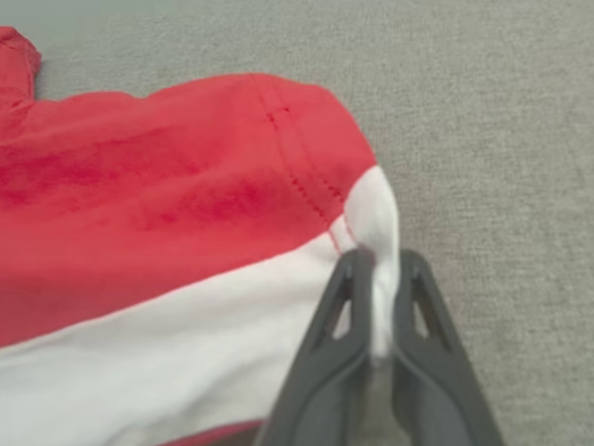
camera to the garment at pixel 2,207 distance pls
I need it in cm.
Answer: around 16.7 centimetres
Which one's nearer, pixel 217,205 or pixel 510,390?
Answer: pixel 510,390
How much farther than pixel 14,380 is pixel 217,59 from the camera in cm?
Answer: around 12.6 centimetres
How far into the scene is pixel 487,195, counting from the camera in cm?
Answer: around 16.1 centimetres
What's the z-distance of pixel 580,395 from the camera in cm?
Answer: around 11.4 centimetres
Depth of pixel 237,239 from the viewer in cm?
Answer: around 14.7 centimetres
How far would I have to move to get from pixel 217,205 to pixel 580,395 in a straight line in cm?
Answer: around 10.1 centimetres
